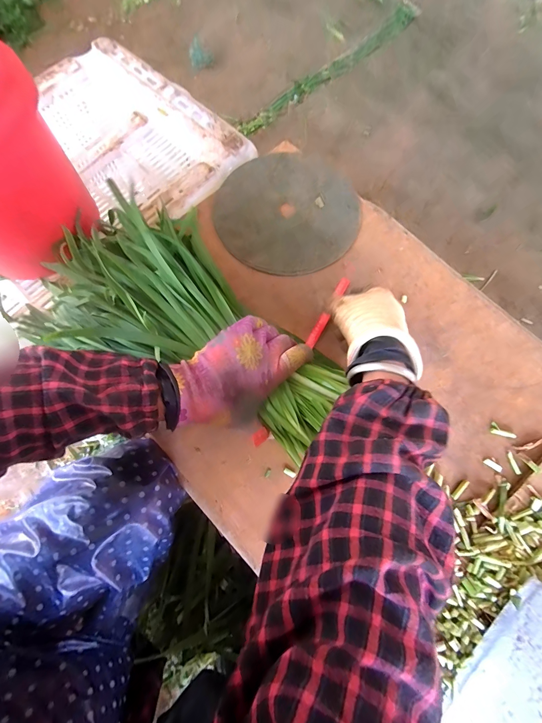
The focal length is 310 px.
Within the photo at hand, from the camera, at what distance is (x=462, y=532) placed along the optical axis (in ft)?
1.126

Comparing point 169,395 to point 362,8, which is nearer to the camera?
point 169,395

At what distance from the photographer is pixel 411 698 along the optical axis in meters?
0.151

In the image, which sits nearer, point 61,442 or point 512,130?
point 61,442

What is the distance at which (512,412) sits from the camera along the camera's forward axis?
1.254 ft

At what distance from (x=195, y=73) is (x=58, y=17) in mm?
575

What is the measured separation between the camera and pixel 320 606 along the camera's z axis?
0.179 m

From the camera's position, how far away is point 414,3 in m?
1.190

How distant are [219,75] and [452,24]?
2.914ft

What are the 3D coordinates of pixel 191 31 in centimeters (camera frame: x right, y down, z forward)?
(-30.0, -124.8, 115.8)

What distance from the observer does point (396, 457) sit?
196 millimetres

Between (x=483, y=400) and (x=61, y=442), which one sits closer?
(x=61, y=442)

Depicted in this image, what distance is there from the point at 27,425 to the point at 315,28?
1580 millimetres

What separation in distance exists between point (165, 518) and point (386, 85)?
1.388 metres

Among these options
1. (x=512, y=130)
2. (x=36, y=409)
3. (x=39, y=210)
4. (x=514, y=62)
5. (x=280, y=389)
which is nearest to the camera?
(x=36, y=409)

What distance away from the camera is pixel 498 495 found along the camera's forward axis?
0.351 meters

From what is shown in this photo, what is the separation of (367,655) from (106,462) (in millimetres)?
275

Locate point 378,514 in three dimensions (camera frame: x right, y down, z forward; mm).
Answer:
(66, 94, 190)

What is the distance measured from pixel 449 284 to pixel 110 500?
1.599 feet

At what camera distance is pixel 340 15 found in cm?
119.1

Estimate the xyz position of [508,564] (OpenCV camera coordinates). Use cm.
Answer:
(24.8, 21.2, 32.0)

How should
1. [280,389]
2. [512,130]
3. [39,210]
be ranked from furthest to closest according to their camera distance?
[512,130]
[39,210]
[280,389]

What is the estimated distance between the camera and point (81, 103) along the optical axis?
566mm
